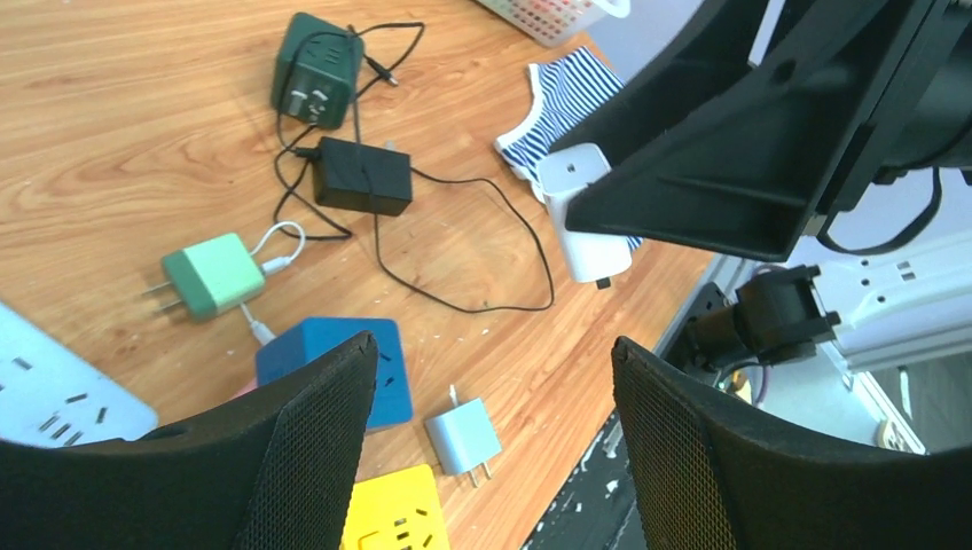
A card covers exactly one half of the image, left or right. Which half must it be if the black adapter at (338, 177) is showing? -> Right
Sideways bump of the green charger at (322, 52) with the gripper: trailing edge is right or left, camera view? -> Right
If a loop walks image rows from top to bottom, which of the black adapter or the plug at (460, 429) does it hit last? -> The plug
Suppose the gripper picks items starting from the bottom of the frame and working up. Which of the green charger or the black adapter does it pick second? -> The green charger
